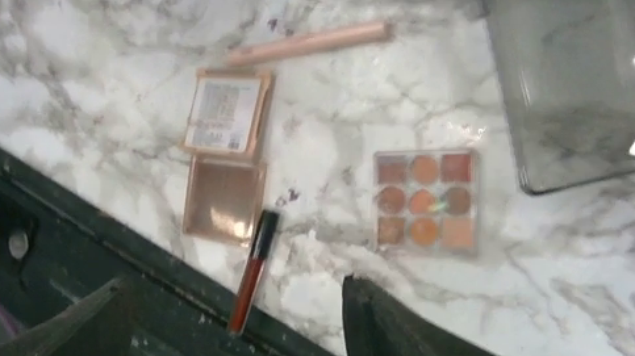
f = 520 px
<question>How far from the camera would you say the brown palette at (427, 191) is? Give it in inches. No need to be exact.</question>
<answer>approx. 13 in</answer>
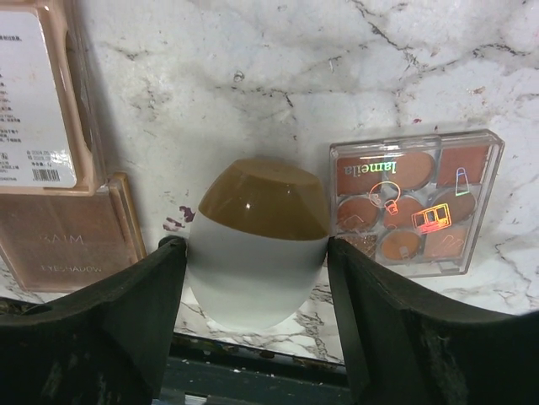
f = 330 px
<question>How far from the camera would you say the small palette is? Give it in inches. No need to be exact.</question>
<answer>approx. 6 in</answer>
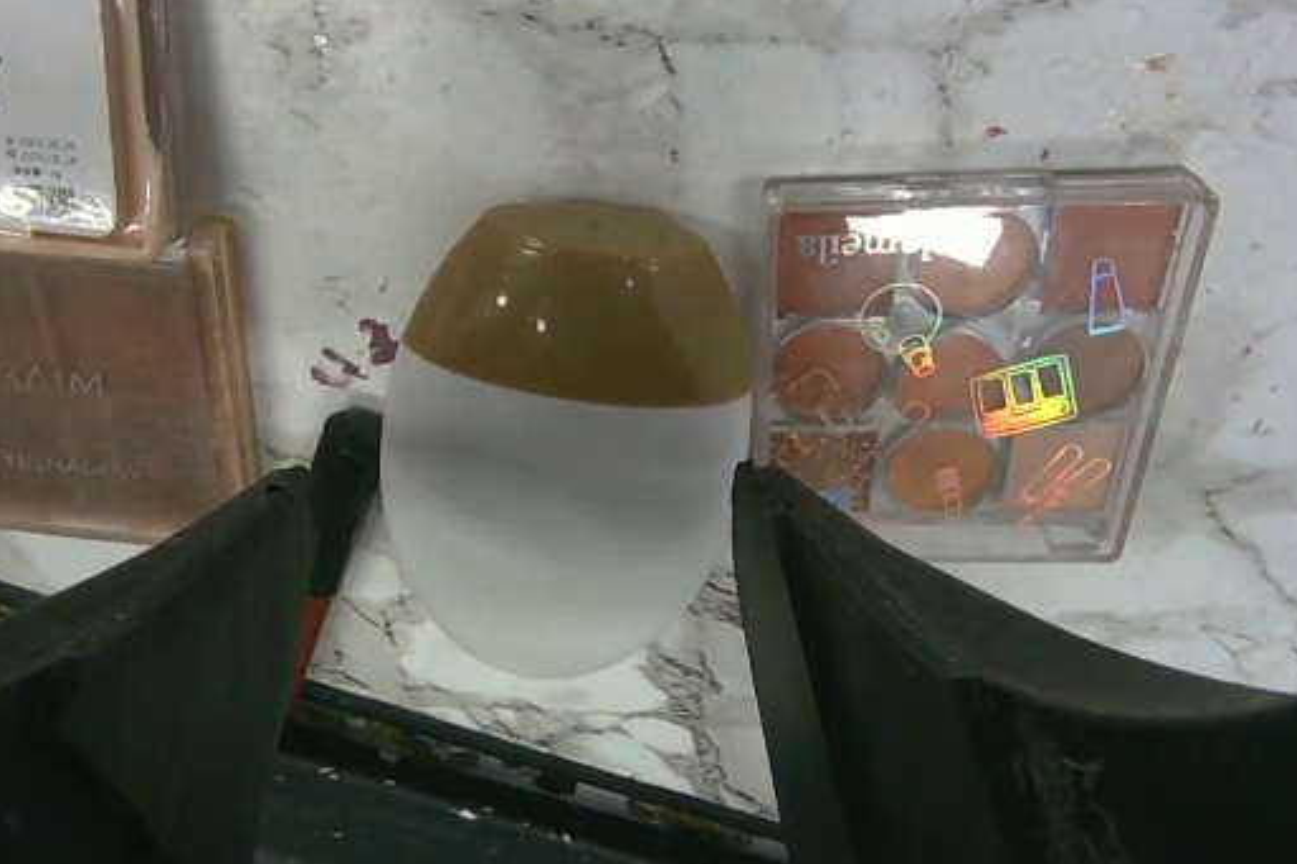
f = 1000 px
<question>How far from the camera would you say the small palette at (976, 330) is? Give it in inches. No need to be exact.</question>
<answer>approx. 6 in</answer>
